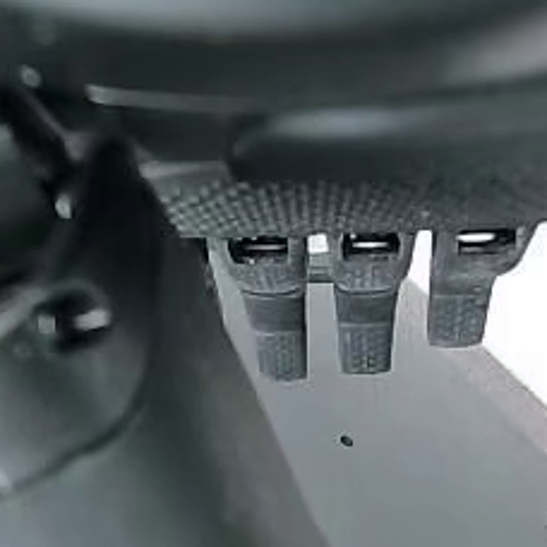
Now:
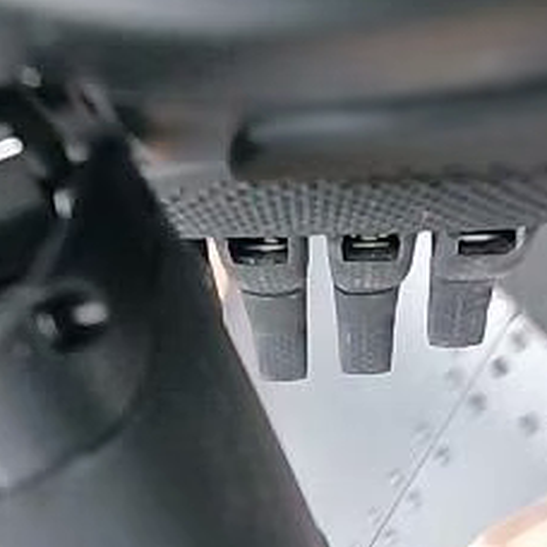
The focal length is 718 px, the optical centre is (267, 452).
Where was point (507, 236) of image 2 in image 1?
on the gripper
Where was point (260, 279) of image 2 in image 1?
moved
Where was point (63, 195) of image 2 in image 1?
on the gripper
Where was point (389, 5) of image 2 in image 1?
on the gripper
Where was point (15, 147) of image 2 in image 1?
moved
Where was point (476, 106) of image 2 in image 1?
on the gripper
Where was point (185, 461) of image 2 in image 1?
on the gripper
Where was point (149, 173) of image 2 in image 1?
on the gripper
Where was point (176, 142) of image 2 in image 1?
on the gripper
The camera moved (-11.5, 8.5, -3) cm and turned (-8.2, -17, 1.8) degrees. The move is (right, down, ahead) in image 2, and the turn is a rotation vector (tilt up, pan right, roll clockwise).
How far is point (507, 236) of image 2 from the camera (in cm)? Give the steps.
Same point in image 1: it moves with the camera, so can't triangulate
Depth ≈ 12.6 cm
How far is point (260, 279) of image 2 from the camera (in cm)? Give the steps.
Same point in image 1: it moved, so can't triangulate
Depth ≈ 13.7 cm
